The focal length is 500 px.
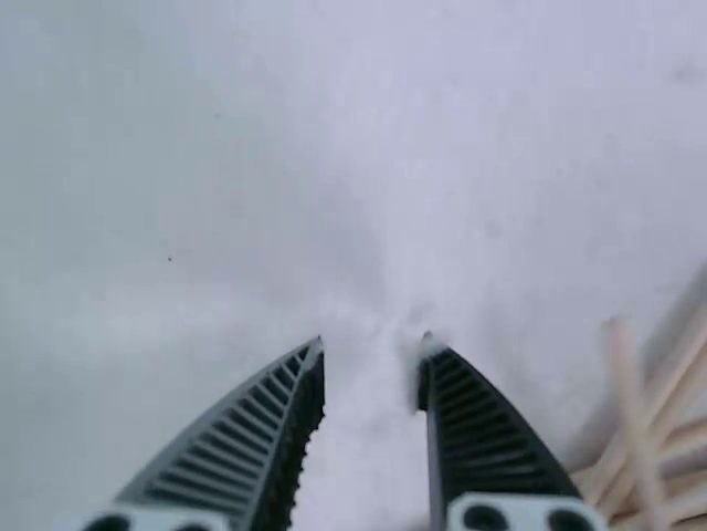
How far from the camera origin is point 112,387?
144mm

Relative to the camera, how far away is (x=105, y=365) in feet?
0.47

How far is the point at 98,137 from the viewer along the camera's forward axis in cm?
13.5

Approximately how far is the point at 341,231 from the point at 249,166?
0.03 metres

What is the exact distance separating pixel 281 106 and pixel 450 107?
46mm

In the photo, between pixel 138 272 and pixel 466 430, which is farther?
pixel 138 272

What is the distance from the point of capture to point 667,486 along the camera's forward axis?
0.497ft

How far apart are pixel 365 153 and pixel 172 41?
5.9 centimetres

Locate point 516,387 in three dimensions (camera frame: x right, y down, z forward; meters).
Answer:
(0.048, 0.036, 0.147)

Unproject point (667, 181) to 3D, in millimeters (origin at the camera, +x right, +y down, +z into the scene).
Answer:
(88, -24, 141)

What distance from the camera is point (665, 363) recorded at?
0.15m

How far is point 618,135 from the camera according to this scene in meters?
0.14

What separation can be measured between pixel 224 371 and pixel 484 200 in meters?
0.09

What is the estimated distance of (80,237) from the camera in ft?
0.45

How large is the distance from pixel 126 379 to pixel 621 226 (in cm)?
14.8

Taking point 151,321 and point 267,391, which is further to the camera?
point 151,321

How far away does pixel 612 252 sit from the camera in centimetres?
14.3

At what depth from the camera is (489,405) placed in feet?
0.34

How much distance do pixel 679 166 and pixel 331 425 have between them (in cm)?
12.3

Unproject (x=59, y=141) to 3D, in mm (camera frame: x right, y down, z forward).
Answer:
(-80, -34, 135)
